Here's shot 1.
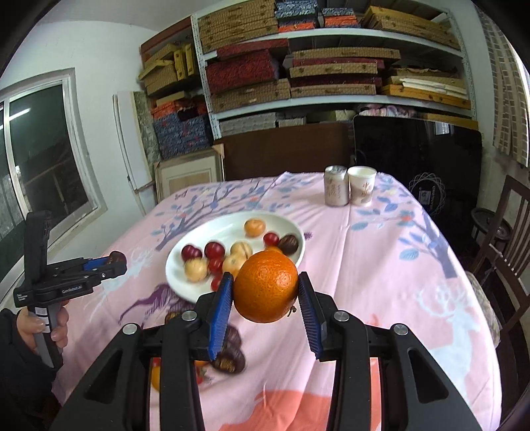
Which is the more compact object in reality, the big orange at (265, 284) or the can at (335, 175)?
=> The big orange.
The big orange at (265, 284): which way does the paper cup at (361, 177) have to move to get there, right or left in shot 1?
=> Left.
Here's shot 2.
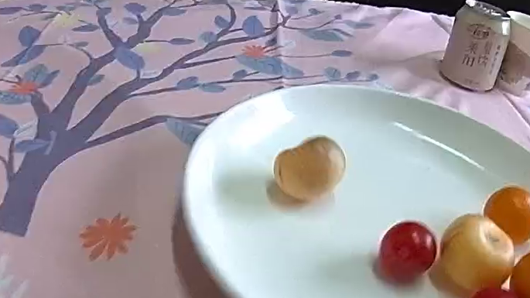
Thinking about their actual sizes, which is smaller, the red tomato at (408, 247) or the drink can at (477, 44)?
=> The red tomato.
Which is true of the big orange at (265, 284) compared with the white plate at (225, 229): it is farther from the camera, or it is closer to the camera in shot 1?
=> Closer.
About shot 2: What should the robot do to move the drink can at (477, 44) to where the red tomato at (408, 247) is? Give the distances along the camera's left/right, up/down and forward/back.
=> Left: 0.135 m, down: 0.178 m and back: 0.229 m.
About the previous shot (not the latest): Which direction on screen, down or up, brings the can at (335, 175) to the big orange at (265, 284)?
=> Down.
